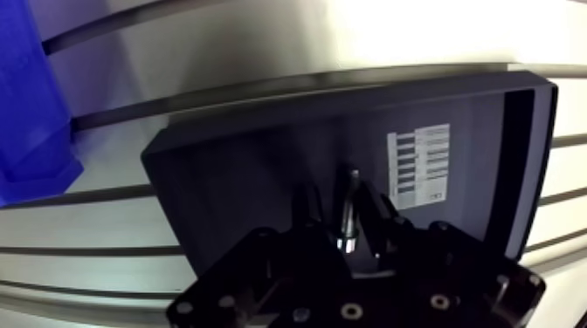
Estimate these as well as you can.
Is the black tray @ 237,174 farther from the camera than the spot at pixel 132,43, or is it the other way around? the black tray @ 237,174
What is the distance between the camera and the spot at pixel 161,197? 158 mm
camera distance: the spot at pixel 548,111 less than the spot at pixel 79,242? yes
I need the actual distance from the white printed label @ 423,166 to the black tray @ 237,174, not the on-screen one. 102 mm
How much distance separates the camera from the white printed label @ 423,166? 173 mm
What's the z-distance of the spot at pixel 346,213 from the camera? 178 mm
